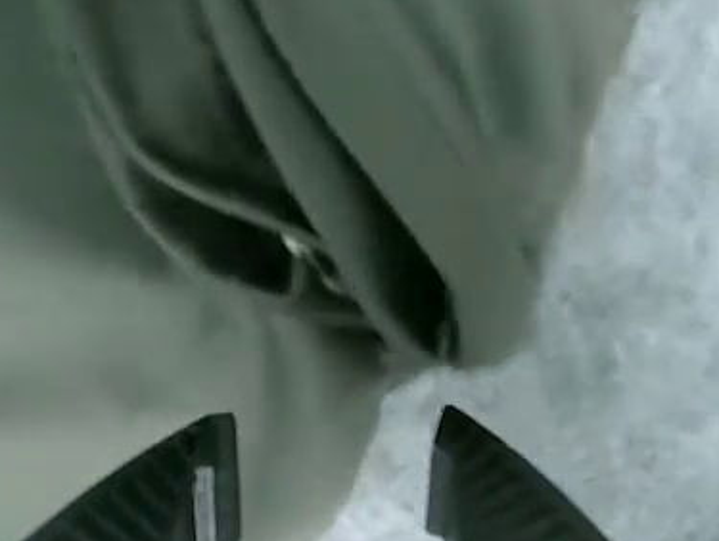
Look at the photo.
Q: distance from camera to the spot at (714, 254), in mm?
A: roughly 168 millimeters
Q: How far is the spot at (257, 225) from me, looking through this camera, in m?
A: roughly 0.130 meters
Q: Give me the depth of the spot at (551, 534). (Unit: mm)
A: roughly 104 millimeters
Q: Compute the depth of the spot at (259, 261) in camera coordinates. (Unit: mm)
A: roughly 133 millimeters
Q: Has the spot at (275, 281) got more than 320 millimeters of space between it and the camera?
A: nope
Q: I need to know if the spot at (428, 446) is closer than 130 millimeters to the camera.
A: nope
